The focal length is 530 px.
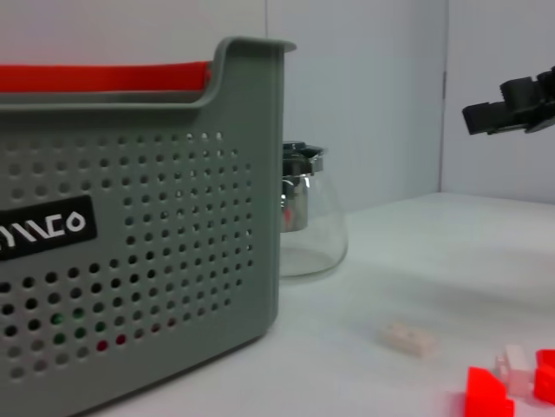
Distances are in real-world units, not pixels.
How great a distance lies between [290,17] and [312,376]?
1.599 ft

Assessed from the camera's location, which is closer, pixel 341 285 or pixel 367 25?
pixel 341 285

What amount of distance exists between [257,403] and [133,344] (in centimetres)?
7.5

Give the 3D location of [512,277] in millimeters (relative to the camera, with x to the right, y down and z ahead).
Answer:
(219, 60, 486)

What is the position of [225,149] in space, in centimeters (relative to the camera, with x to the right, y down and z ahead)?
(-2.7, -3.7, 31.0)

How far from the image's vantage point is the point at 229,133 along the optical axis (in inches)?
12.23

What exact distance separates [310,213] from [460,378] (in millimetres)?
213

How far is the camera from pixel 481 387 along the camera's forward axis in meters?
0.274

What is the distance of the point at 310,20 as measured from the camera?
68.8cm

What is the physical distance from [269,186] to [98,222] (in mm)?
117

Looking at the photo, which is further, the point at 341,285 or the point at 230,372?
the point at 341,285

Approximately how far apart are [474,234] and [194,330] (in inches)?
17.51

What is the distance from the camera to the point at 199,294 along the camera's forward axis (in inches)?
12.35

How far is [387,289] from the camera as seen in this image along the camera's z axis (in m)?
0.462

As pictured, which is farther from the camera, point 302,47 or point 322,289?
point 302,47

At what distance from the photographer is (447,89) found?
90.6 cm

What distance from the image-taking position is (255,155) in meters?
0.328

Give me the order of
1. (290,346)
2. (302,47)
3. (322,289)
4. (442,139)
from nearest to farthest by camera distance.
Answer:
(290,346) < (322,289) < (302,47) < (442,139)

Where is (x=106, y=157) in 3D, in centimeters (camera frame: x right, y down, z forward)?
(-8.1, -2.7, 26.0)

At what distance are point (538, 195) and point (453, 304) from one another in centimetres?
49.3

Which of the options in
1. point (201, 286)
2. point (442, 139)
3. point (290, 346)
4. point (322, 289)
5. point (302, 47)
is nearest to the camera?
point (201, 286)

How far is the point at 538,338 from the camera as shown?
1.188 ft

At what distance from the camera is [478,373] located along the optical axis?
28.6cm
